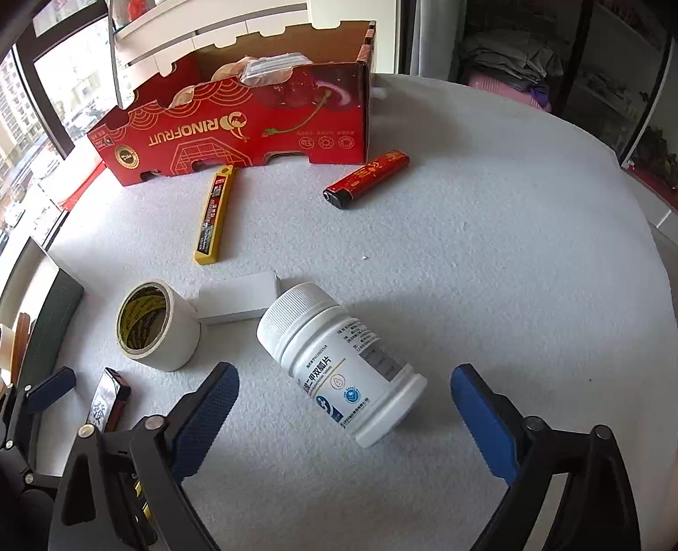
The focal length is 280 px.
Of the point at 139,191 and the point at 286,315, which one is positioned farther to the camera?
the point at 139,191

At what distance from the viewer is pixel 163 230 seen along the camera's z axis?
0.193 meters

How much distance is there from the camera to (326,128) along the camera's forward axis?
18.2cm

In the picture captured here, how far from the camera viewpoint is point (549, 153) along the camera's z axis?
0.717 ft

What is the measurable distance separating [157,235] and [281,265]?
0.121 m

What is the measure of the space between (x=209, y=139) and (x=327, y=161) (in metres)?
0.103

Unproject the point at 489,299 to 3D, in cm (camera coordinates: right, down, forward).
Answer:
(8.9, 1.3, 14.4)

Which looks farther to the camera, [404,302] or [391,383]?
[404,302]

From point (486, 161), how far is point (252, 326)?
23.3cm

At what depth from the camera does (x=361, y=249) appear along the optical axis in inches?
6.59

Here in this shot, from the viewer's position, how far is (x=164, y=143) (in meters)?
0.192

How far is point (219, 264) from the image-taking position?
17.0 centimetres

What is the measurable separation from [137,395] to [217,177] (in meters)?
0.177

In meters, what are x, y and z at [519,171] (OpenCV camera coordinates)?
(0.166, -0.098, 0.202)

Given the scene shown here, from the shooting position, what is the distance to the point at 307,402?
12.5 centimetres

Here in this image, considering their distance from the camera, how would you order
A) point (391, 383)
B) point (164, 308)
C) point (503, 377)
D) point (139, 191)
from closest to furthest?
point (391, 383) → point (503, 377) → point (164, 308) → point (139, 191)

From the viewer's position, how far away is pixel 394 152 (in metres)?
0.201

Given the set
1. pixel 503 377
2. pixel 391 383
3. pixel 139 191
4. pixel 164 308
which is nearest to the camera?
pixel 391 383

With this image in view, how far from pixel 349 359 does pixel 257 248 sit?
4.23 inches

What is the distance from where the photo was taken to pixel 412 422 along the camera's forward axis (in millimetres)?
116

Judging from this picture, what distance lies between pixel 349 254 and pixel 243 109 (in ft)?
0.439

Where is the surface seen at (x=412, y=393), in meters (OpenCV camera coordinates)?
(0.027, 0.043, 0.091)

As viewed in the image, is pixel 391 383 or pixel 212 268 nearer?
pixel 391 383
